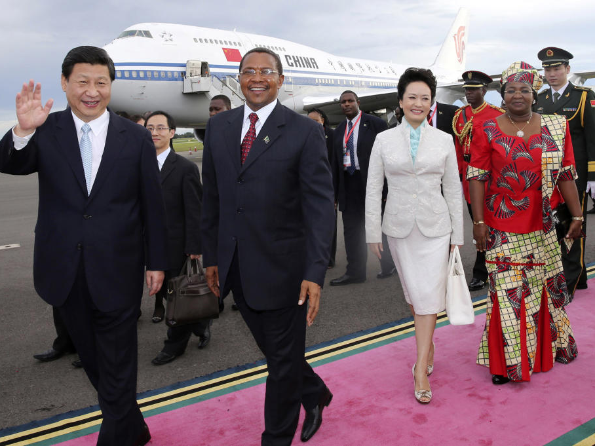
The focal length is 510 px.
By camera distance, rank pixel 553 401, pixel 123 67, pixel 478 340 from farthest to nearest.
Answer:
pixel 123 67
pixel 478 340
pixel 553 401

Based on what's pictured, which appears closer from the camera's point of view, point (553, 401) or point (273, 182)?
point (273, 182)

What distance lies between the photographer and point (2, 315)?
505cm

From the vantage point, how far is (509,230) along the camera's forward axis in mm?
3327

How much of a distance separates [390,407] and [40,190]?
2.31 metres

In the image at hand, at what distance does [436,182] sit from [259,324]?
1421 millimetres

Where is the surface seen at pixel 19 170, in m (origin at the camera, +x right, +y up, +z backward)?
(-1.28, 0.24, -2.35)

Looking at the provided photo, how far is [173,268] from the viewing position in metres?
4.17

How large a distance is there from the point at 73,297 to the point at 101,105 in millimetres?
935

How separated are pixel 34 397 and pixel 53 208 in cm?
169

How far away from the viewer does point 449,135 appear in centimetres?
317

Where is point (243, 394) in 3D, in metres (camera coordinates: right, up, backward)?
(-0.35, -1.12, -3.33)

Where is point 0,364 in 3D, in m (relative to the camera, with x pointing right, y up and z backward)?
(-2.29, -1.09, -3.93)

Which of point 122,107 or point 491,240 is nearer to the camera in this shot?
point 491,240

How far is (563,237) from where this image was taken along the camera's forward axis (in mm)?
3760

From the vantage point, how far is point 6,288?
5.96 metres

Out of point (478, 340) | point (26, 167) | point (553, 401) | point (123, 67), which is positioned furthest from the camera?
point (123, 67)

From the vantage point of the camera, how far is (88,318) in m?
2.52

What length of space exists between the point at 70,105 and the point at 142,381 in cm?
205

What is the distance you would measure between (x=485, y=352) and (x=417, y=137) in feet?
4.96

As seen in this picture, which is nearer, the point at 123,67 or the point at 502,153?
the point at 502,153

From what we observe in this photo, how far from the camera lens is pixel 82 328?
2.51 m

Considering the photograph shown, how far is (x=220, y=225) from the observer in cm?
260
